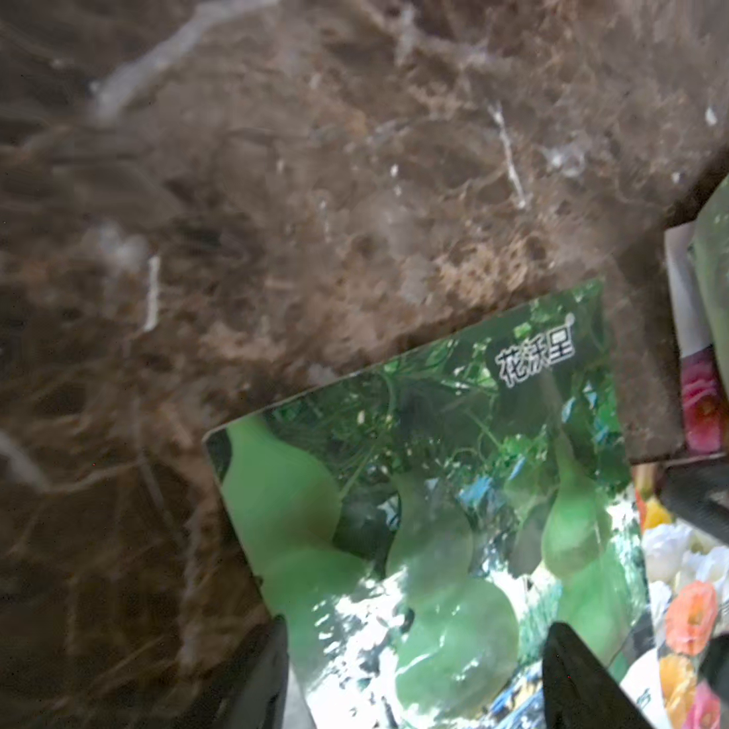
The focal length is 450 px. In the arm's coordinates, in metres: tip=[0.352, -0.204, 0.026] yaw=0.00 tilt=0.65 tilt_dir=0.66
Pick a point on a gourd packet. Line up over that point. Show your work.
Gourd packet: at (417, 496)
Spot straight below the gripper: (375, 612)
Gap right in the image ≈ 0.011 m
Gap up in the image ≈ 0.026 m
Image right, in the arm's axes = (cos(yaw), sin(yaw)) = (cos(0.00), sin(0.00)) = (1.000, 0.000)
Image up, in the arm's axes = (-sin(yaw), cos(yaw)) = (0.000, 1.000)
Move = gap right × image right + gap up × image up = 0.011 × (1.000, 0.000) + 0.026 × (0.000, 1.000) = (0.011, 0.026) m
Goal = tip + move = (0.352, -0.204) + (0.011, 0.026) = (0.363, -0.178) m
Length of the move = √(0.011² + 0.026²) = 0.028 m
Lined up to begin with (within 0.02 m)? 0.028 ≥ 0.02, so no
